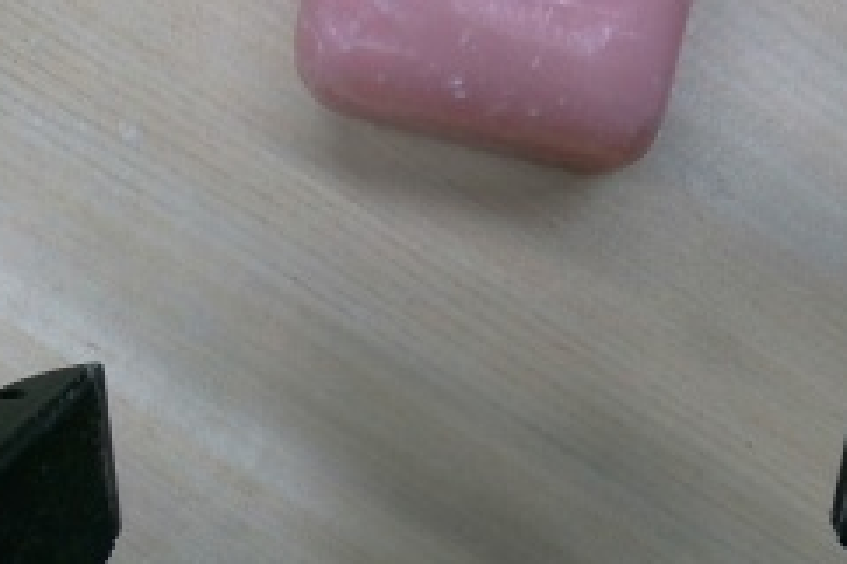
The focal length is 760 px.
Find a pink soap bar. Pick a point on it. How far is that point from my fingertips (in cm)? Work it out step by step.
Where the fingertips would meet: pixel (468, 387), depth ≈ 11.2 cm
Pink soap bar: pixel (505, 29), depth ≈ 10.1 cm
Ahead = object depth - fingertip depth = 10.1 - 11.2 = -1.1 cm
Right of the fingertips ≈ 0.4 cm
Down from the fingertips ≈ -4.8 cm
Distance = √(ahead² + right² + down²) = √((-1.1)² + 0.4² + (-4.8)²) = 4.9 cm
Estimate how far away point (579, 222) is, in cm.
13.2
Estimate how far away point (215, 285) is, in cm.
13.4
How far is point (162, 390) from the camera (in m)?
0.14
